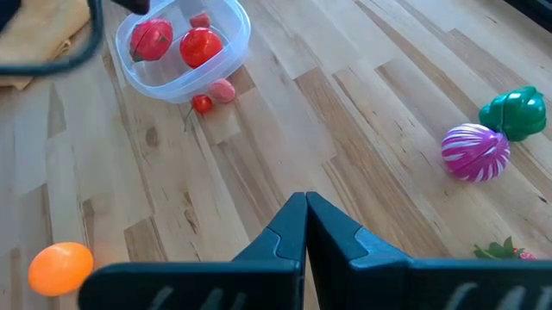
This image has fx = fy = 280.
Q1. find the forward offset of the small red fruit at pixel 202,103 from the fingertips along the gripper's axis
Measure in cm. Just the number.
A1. 27.1

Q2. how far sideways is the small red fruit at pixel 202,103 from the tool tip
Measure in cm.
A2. left 11.1

